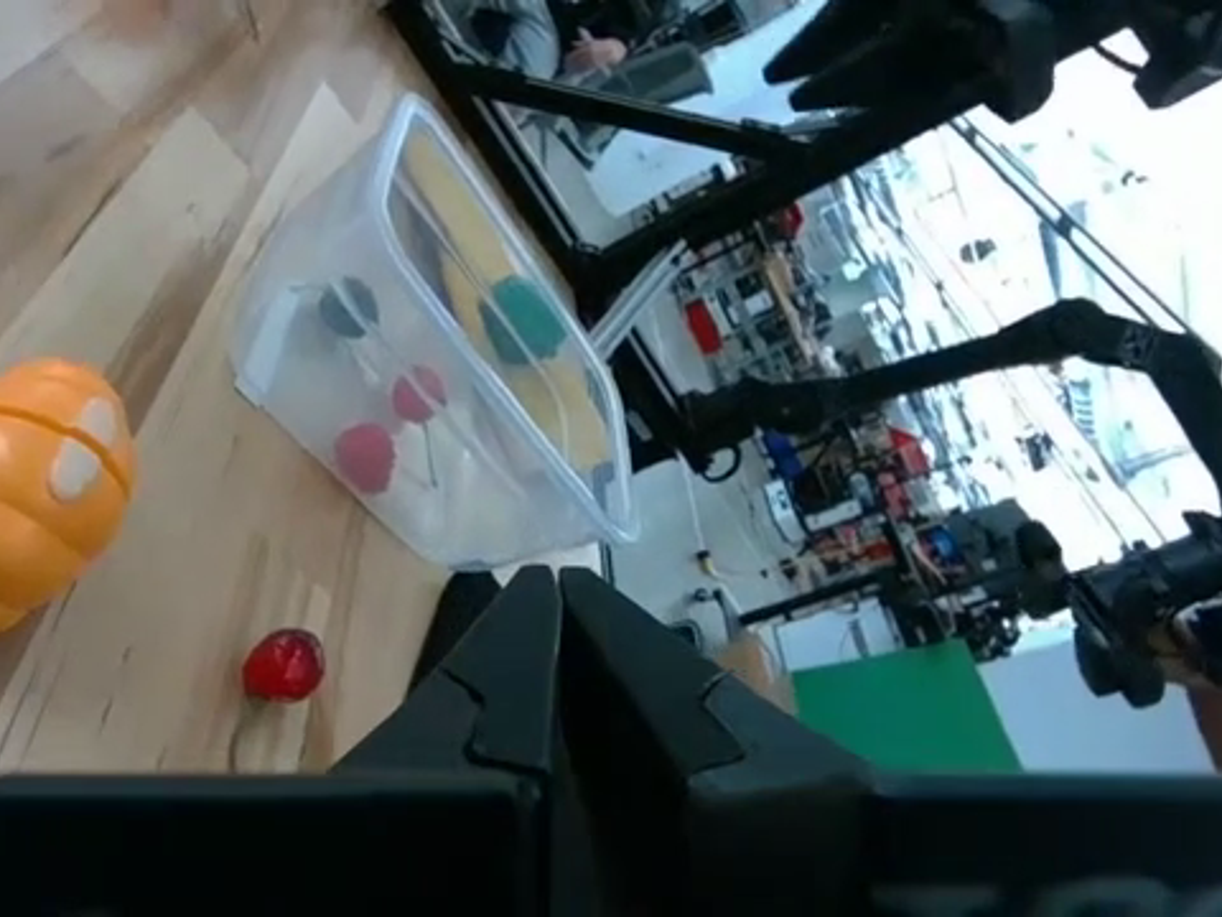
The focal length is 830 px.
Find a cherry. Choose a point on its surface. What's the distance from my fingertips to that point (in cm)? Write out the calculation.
Where the fingertips would meet: pixel (570, 610), depth ≈ 11.0 cm
Cherry: pixel (281, 666), depth ≈ 23.3 cm
Forward = object depth - fingertip depth = 23.3 - 11.0 = 12.3 cm
Right of the fingertips ≈ -7.0 cm
Down from the fingertips ≈ 3.8 cm
Straight-line distance = sqrt(forward^2 + right^2 + down^2) = sqrt(12.3^2 + (-7.0)^2 + 3.8^2) = 14.7 cm
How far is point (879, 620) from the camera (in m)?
3.299
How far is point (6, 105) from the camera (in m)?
0.247
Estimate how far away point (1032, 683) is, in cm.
270.0
